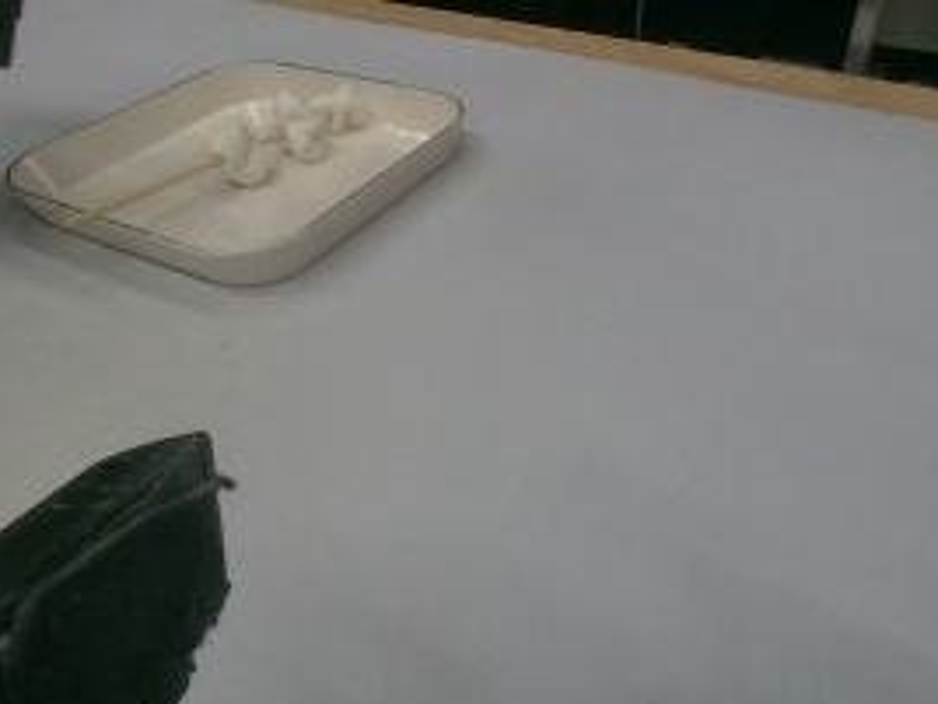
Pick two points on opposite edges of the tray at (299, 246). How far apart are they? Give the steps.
True span ≈ 15.8 cm
Edge pixels: (98, 240), (429, 90)
Apparent span = √((429 - 98)² + (240 - 90)²) = 363 px
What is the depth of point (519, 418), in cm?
21.8
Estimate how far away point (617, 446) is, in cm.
20.9
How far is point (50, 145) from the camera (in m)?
0.32
